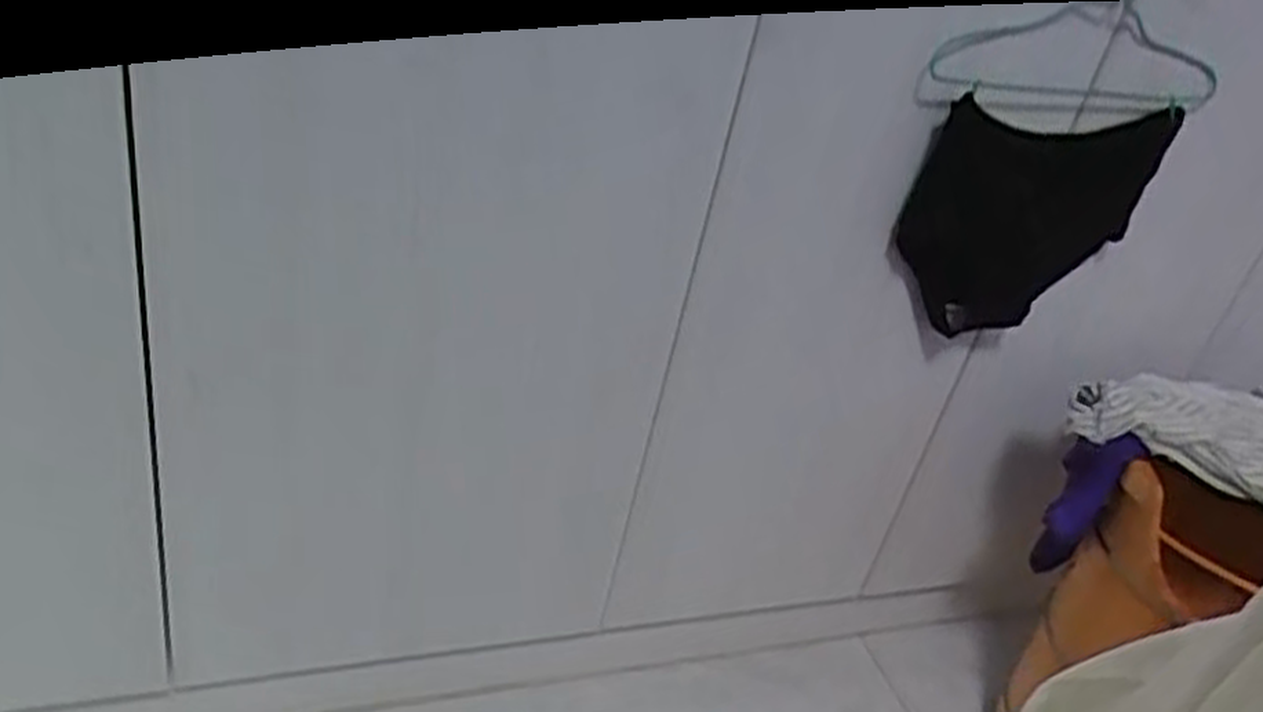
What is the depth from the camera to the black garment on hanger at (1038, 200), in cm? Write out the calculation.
Edges: (931, 325), (1184, 111)
Physical size across the line of sight ≈ 32.4 cm
Apparent size = √((1184 - 931)² + (325 - 111)²) = 331 px
Focal length ≈ 1020 px
Distance from the camera = focal length × physical size / apparent size = 1020 × 32.4 / 331 = 99.8 cm
